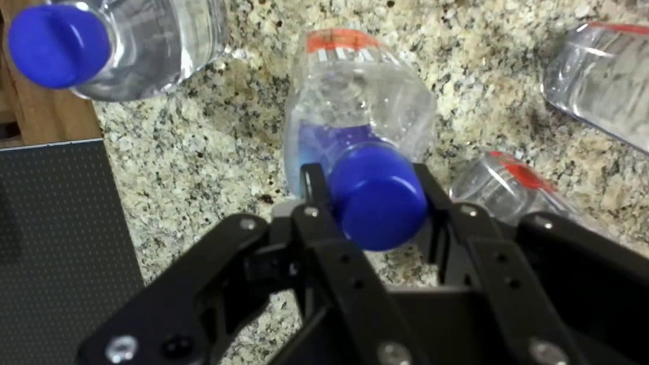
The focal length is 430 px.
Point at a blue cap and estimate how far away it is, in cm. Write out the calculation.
Position in the image: (59, 41)
Opposite edges: (59, 5), (59, 88)
Size in pixels = 88 - 5 = 83 px
Real size ≈ 3.0 cm
Distance from the camera = focal length × real size / size in pixels = 430 × 3.0 / 83 = 15.5 cm
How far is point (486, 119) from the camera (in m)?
0.34
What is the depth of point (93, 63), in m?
0.17
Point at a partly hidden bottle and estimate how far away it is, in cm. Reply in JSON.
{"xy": [603, 83], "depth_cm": 25.0}
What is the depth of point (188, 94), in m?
0.35
